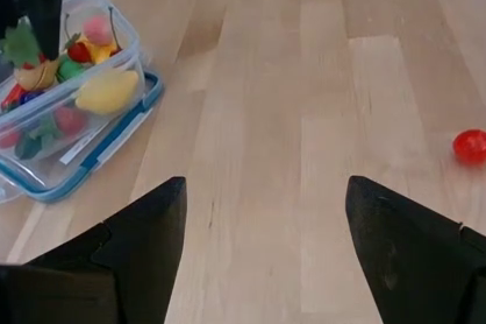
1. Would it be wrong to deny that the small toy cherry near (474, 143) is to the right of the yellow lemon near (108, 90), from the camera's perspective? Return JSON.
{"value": "yes"}
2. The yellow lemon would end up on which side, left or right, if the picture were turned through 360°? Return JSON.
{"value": "left"}
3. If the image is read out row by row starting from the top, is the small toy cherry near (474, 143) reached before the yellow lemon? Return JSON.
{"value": "no"}
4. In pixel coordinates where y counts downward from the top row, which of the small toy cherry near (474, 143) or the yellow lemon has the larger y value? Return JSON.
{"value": "the small toy cherry"}
